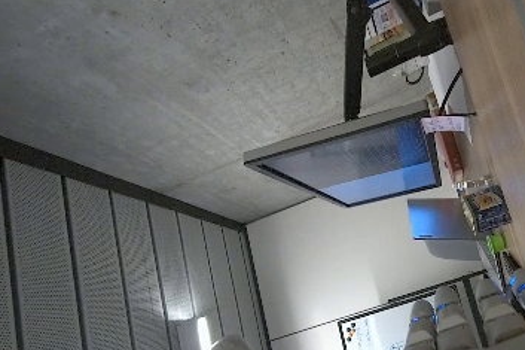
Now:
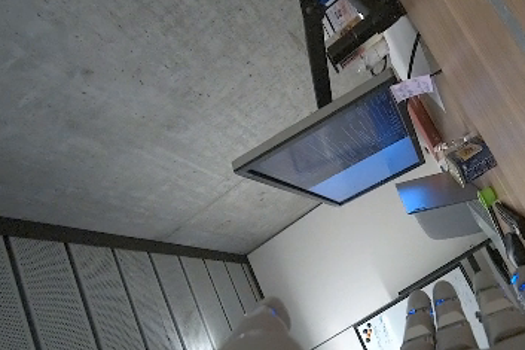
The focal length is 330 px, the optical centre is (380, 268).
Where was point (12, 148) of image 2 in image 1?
[22, 71]
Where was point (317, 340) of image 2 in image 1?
[300, 325]
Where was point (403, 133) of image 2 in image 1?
[425, 158]
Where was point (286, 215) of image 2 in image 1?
[293, 195]
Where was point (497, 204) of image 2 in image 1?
[504, 253]
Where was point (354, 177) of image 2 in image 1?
[368, 186]
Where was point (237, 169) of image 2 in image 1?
[250, 160]
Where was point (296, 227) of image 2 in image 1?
[301, 208]
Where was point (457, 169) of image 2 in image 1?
[472, 214]
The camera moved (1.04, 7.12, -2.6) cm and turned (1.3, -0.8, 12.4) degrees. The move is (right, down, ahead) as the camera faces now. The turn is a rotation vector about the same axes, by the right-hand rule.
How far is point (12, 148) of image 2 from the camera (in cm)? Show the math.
Same point in image 1: (22, 71)
Lens distortion: small, but non-square pixels can throw off triangulation
Depth by eye ~ 108.1 cm
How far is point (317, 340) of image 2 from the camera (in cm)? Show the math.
Same point in image 1: (300, 325)
Lens distortion: small, but non-square pixels can throw off triangulation
Depth by eye ~ 254.9 cm
